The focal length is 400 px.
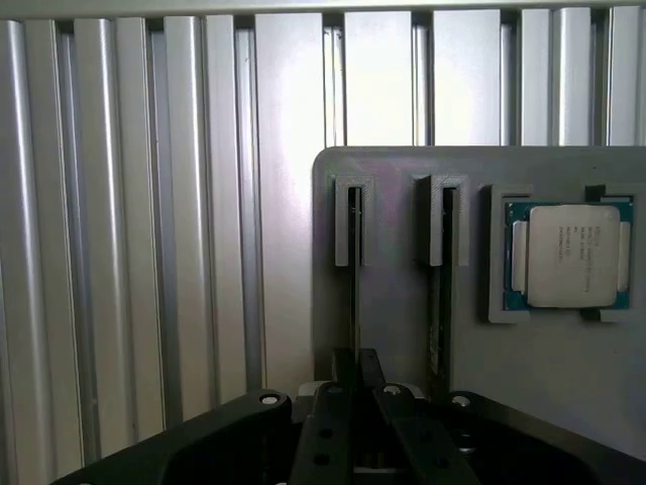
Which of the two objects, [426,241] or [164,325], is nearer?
[426,241]

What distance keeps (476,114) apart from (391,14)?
0.059m

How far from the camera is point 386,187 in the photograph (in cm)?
17.3

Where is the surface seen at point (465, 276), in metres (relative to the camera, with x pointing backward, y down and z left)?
(-0.174, 0.013, -0.063)

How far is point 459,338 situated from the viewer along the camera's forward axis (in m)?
0.176

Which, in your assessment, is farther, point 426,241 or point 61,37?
point 61,37

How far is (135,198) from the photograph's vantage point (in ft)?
0.592

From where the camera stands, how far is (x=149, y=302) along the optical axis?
182 mm

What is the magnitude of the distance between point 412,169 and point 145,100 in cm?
12.3

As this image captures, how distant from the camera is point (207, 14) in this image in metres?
0.178

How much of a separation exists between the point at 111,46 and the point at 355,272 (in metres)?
0.149

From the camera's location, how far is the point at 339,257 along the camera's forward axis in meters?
0.153

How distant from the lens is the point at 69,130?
0.180 m

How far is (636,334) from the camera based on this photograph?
0.176 meters

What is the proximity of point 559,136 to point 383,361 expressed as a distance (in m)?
0.129

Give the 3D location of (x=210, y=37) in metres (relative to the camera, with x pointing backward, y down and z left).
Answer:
(-0.177, -0.094, 0.050)

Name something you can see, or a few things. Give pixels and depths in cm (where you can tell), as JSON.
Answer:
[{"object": "ram", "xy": [353, 274]}, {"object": "processor chip", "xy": [574, 256], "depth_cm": 16.0}, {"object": "grey holder", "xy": [394, 314], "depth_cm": 17.6}]
